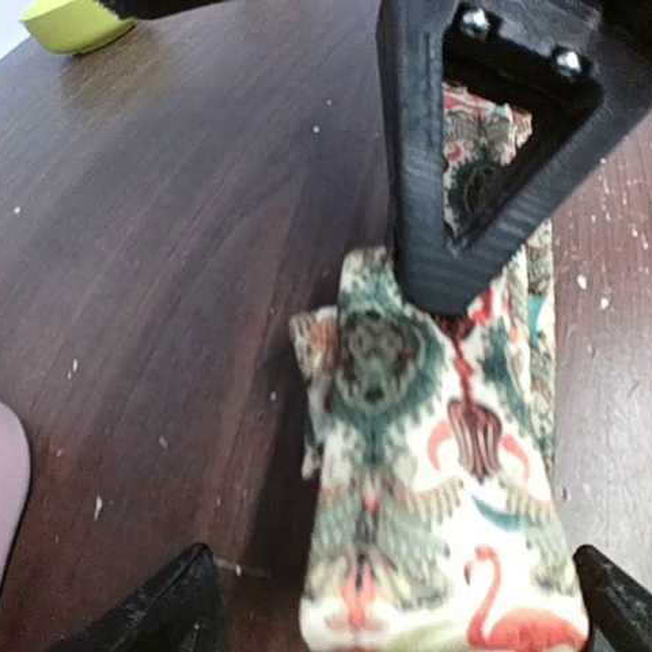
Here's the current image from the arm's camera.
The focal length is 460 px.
To place the fabric near x=440, y=550 at the green bowl near x=67, y=26, the robot would have to move it horizontally to the left in the image.
In this shot, the vertical image direction of the fabric near x=440, y=550 with respect to the green bowl near x=67, y=26 is down.
toward the fabric near x=440, y=550, the camera-relative depth direction for the green bowl near x=67, y=26: closer
